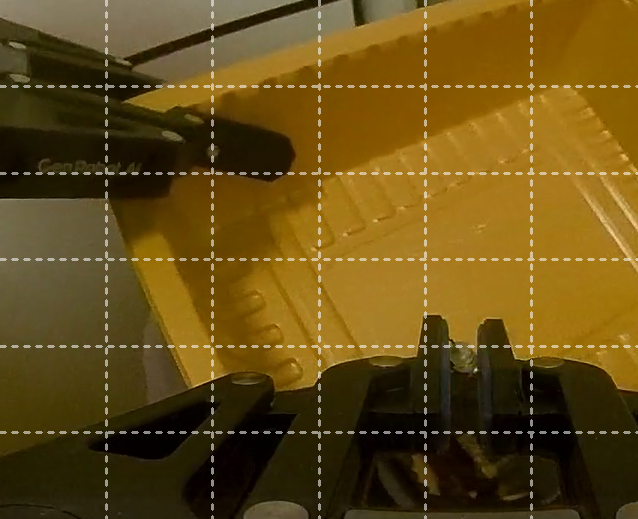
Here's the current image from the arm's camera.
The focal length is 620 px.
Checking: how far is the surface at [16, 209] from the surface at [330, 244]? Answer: 0.384m.
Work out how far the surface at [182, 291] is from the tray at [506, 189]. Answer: 0.167m.
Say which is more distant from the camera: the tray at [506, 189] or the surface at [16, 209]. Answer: The surface at [16, 209].
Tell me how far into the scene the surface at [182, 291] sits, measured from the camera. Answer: 0.195m.
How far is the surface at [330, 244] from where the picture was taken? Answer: 0.271m.
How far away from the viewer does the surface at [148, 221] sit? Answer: 0.200m.
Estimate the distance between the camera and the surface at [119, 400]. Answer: 0.668m.
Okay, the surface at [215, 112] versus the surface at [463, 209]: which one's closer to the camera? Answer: The surface at [215, 112].
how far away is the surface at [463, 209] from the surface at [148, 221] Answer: 0.148m.
